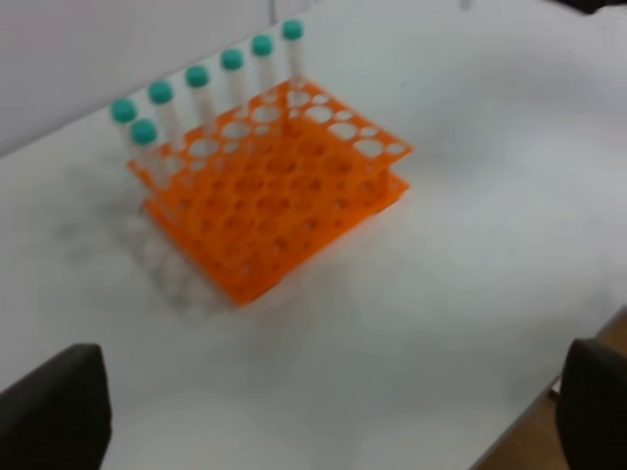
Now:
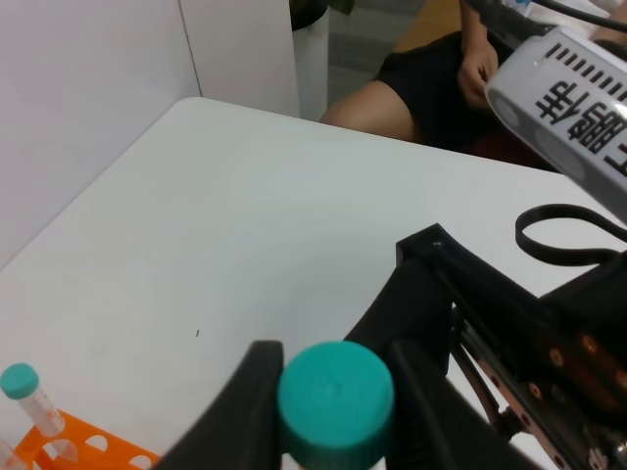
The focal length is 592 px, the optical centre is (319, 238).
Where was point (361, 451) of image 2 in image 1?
moved
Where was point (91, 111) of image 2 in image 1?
out of view
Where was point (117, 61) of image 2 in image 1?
out of view
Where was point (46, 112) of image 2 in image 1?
out of view
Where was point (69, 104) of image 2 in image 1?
out of view
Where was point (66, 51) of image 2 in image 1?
out of view
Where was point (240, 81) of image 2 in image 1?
out of view
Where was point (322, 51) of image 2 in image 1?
out of view
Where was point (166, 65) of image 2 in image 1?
out of view
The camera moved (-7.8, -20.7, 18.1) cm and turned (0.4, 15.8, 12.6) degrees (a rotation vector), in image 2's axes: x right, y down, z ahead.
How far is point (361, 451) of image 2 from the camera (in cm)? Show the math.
In image 1: it moved, so can't triangulate
Depth by eye ≈ 9.5 cm
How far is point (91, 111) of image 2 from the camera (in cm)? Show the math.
In image 1: out of view, so can't triangulate
Depth by eye ≈ 62.7 cm
